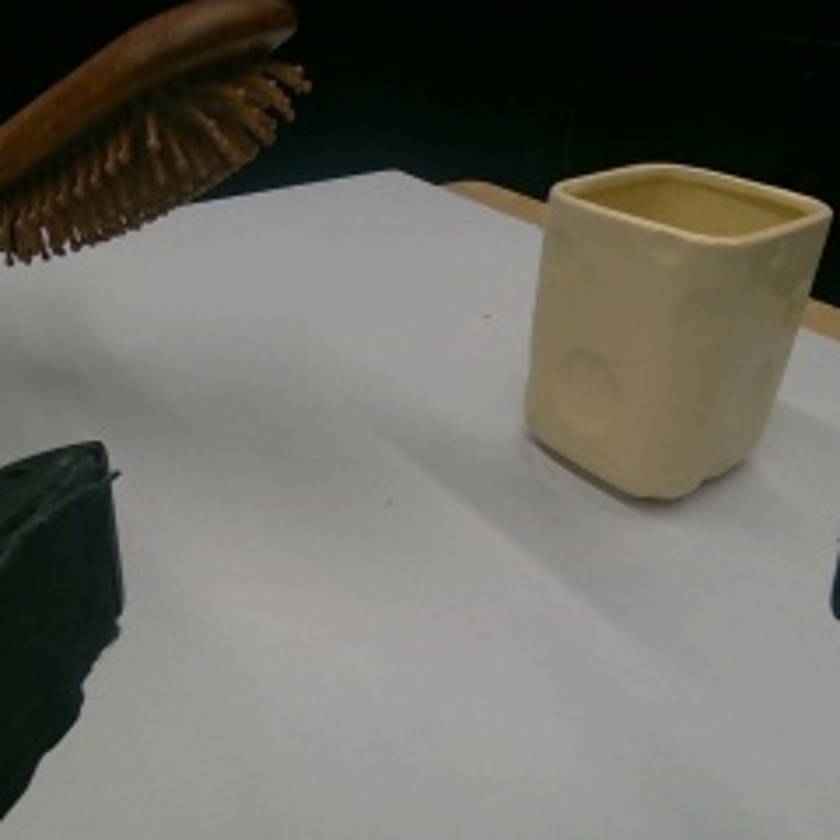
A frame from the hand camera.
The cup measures 10 cm across.
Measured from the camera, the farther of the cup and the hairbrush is the cup.
